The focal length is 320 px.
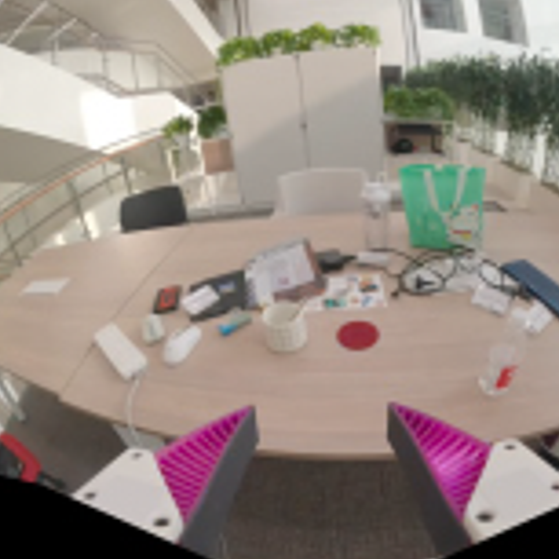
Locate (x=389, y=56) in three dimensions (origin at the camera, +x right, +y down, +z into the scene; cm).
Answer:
(224.2, -508.9, 557.9)

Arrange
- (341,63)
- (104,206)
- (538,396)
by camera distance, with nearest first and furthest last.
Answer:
(538,396), (341,63), (104,206)

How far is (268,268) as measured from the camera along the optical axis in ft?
3.023

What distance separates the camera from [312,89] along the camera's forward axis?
2.578m

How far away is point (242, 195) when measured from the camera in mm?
3258

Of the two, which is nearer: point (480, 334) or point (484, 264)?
point (480, 334)

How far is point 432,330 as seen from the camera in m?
0.624

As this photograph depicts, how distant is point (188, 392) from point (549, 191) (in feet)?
10.424

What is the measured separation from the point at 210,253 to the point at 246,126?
222.8 cm

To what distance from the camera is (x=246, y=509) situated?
1.149 meters

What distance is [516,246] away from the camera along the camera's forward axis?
0.850 metres

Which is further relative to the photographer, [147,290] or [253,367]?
[147,290]

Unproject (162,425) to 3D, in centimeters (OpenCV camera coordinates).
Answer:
(-23.3, 27.3, 53.5)

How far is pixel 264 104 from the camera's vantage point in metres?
2.717

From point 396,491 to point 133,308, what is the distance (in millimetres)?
1259

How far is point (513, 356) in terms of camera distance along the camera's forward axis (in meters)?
0.391

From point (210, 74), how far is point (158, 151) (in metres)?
2.273

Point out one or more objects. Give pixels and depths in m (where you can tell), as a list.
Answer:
- white mug (286,323)
- green translucent container (443,202): 0.811 m
- small red-capped bottle (502,367): 0.407 m
